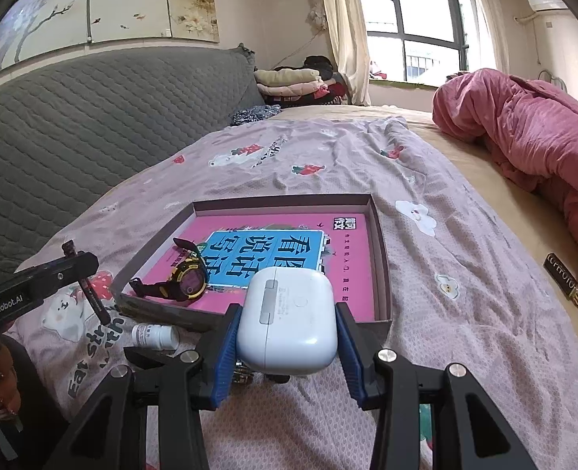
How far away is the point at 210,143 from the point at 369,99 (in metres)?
2.086

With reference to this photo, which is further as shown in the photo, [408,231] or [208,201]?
[208,201]

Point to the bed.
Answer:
(471, 286)

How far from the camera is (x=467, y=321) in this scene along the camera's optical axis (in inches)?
7.44

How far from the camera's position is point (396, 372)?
0.205 ft

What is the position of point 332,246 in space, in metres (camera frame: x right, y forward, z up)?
(0.053, 0.298, -0.014)

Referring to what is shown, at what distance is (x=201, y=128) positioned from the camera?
1.115 metres

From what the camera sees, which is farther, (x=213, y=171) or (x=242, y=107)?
(x=242, y=107)

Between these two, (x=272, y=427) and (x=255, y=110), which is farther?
(x=255, y=110)

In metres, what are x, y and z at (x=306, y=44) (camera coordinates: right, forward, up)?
(0.188, 2.125, 2.134)

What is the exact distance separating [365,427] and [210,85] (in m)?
1.518

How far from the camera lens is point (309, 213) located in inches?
14.73

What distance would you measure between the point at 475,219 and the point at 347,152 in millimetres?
371

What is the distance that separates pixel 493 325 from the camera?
0.545ft

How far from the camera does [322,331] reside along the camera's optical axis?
0.094 m

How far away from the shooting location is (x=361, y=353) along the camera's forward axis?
0.075m

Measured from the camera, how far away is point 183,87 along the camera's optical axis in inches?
38.02

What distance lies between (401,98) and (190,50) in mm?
2310
